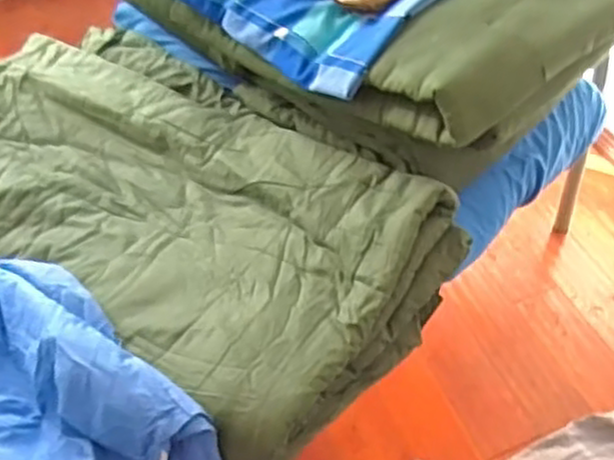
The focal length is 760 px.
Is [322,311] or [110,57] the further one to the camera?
[110,57]

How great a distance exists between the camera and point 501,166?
1.234 meters

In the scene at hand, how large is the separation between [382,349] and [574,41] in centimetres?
50.7

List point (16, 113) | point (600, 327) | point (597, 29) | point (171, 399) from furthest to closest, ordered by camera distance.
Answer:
point (600, 327) → point (16, 113) → point (597, 29) → point (171, 399)

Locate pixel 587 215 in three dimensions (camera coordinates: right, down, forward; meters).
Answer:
(0.732, -0.037, 1.944)

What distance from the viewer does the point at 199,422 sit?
0.912 m

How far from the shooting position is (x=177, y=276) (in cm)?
112.4

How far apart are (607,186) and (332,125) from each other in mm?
1118

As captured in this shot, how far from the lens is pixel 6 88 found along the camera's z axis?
4.782 feet

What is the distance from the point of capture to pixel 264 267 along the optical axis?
3.584ft

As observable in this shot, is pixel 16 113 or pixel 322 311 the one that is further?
pixel 16 113

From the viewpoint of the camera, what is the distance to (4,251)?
122.6cm

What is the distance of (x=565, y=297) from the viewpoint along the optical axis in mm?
1793

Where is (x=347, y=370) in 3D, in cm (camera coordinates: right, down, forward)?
(5.3, 18.2, 100.1)

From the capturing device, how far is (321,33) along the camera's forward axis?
1168mm

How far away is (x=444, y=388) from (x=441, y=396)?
0.81 inches

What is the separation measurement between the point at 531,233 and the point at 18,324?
1312 mm

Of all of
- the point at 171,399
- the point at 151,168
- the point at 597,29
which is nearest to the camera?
the point at 171,399

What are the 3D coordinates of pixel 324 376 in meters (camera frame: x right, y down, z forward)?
(0.022, 0.179, 0.947)

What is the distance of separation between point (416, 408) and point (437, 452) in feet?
0.356

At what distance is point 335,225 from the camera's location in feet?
3.538

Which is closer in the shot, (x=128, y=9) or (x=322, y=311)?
(x=322, y=311)

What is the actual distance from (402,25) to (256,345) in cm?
48.8
